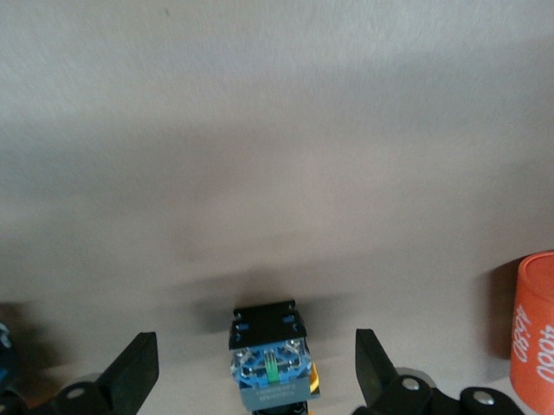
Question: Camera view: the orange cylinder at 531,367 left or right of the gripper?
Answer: right

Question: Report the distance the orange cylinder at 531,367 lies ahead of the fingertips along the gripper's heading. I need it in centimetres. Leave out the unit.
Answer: 1.1

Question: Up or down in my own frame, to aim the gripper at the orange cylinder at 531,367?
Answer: down

